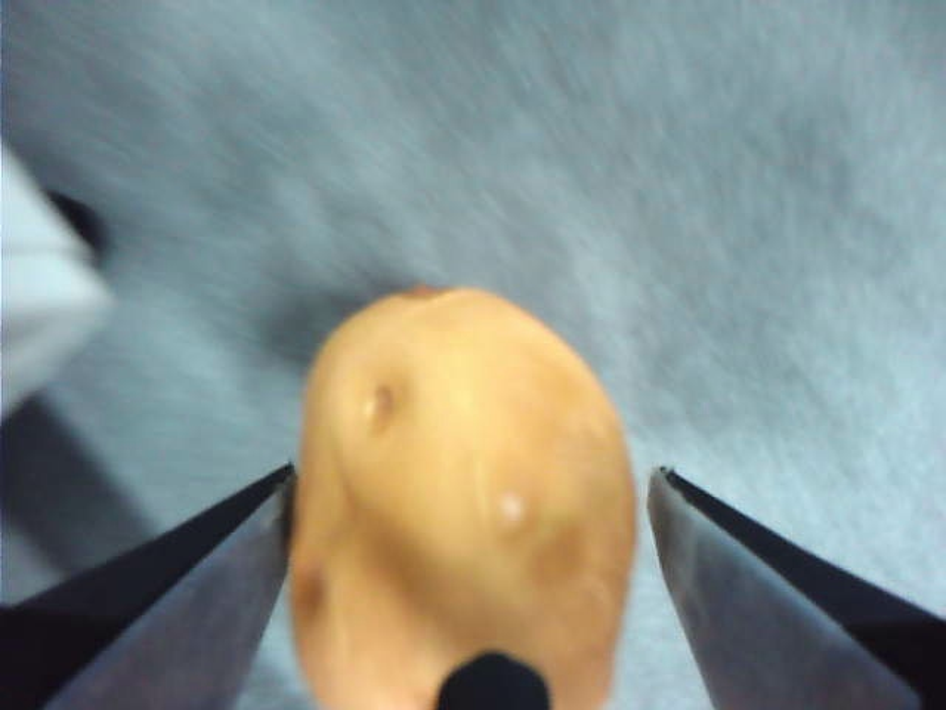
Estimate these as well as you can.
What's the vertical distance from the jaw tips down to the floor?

1.0 inches

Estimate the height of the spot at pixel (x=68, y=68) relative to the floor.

0.0 inches

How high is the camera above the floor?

6.0 inches

